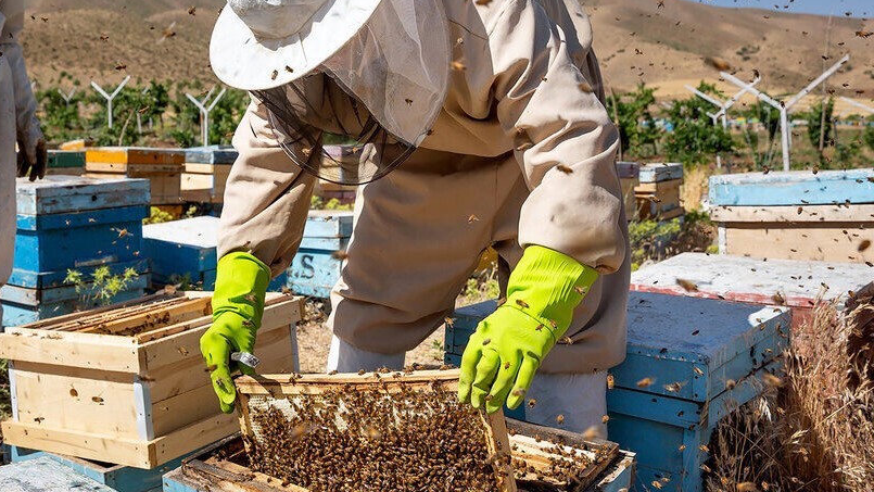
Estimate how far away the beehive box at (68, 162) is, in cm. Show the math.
Opposite edges: (47, 162), (85, 162)
Actual size: about 35.2 cm
Size in the image = 85 - 47 = 38 px
Focal length: about 780 px
Distance from the camera = focal length * actual size / size in the image = 780 * 35.2 / 38 = 722.5 cm
